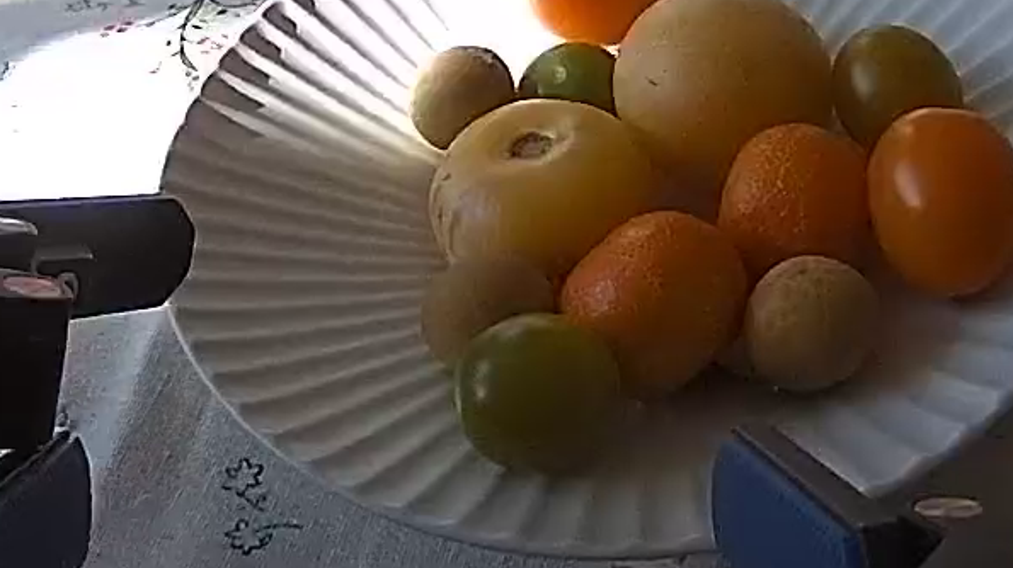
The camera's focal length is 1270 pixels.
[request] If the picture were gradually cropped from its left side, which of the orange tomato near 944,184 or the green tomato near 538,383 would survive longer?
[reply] The orange tomato
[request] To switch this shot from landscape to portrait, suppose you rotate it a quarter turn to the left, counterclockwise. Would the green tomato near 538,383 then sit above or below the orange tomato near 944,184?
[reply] Below
